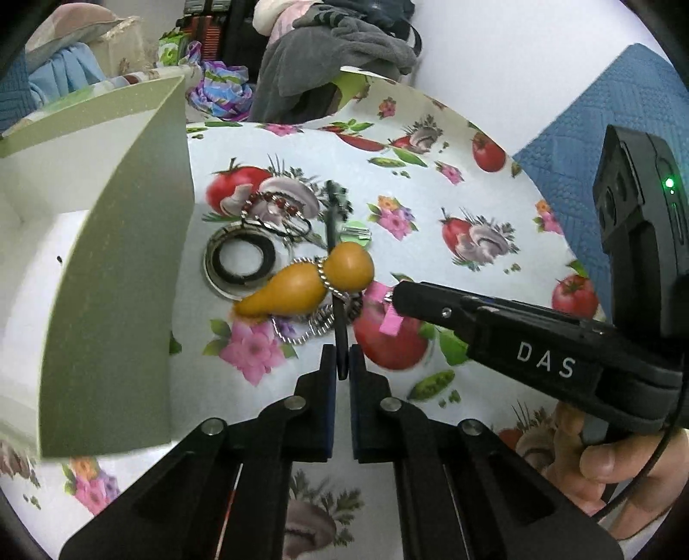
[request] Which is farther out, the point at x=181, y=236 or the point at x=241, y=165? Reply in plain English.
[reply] Depth comparison of the point at x=181, y=236 and the point at x=241, y=165: the farther is the point at x=241, y=165.
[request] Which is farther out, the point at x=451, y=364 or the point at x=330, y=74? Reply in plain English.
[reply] Depth comparison of the point at x=451, y=364 and the point at x=330, y=74: the farther is the point at x=330, y=74.
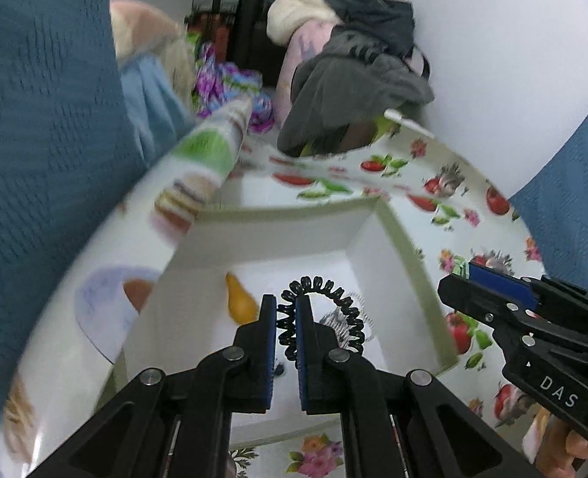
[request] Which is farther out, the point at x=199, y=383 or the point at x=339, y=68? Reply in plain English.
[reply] Depth comparison of the point at x=199, y=383 and the point at x=339, y=68: the farther is the point at x=339, y=68.
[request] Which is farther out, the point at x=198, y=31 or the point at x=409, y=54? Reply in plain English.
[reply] Depth comparison of the point at x=198, y=31 and the point at x=409, y=54: the farther is the point at x=198, y=31.
